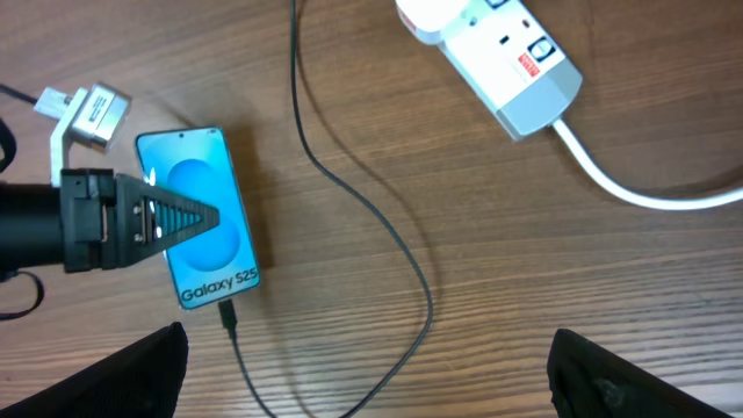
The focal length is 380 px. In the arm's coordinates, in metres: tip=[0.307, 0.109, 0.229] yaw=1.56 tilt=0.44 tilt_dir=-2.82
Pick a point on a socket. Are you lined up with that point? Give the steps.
Socket: at (499, 58)
Going straight down, the gripper lands at: (409, 244)
Offset right in the image: about 0.069 m
Offset up in the image: about 0.149 m
Image right, in the arm's axes = (cos(yaw), sin(yaw)) = (cos(1.56), sin(1.56)) = (0.011, 1.000)
Image up, in the arm's axes = (-sin(yaw), cos(yaw)) = (-1.000, 0.011)
Move = offset right * image right + offset up * image up = 0.069 * (0.011, 1.000) + 0.149 * (-1.000, 0.011) = (-0.148, 0.071) m
New position = tip + move = (0.307, 0.109) + (-0.148, 0.071) = (0.159, 0.180) m
Length of the move = sqrt((-0.148)^2 + 0.071^2) = 0.164 m
Lined up (within 0.02 m)? 0.164 >= 0.02, so no
